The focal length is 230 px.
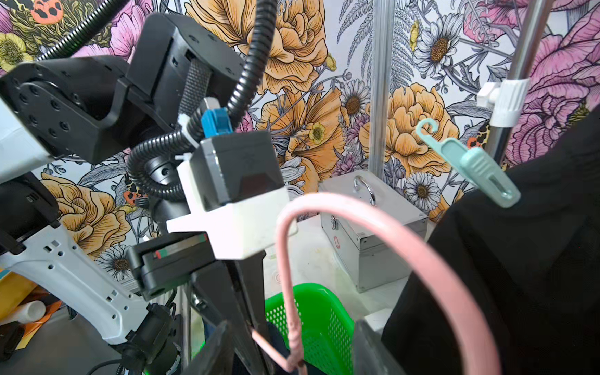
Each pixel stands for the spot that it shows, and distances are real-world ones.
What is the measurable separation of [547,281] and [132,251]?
29.2 cm

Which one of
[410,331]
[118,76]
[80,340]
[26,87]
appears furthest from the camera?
[80,340]

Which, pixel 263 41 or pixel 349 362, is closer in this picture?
pixel 263 41

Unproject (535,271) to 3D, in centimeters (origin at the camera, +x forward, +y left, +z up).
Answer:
(17.2, -17.3, -5.8)

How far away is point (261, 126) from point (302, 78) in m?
0.17

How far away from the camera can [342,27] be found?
646 millimetres

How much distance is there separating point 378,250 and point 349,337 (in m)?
0.17

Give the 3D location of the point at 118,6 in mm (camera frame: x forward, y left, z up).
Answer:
(158, 123, 114)

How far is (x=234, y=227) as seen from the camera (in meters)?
0.09

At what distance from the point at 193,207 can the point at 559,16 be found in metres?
0.61

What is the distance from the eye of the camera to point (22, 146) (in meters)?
0.18

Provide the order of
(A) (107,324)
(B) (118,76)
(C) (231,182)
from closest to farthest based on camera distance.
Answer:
1. (C) (231,182)
2. (B) (118,76)
3. (A) (107,324)

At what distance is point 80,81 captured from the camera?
0.17m

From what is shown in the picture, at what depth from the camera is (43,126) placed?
168 mm

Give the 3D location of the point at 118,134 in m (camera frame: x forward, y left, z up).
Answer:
(0.178, 0.143, 0.039)

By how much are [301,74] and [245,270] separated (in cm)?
60.5

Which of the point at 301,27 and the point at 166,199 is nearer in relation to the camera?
the point at 166,199

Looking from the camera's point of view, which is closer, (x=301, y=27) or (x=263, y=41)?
(x=263, y=41)

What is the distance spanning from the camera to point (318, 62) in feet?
2.15

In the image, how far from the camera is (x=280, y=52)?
605mm

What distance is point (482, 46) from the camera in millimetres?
499

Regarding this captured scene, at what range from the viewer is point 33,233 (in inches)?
11.40

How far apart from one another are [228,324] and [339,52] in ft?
2.36
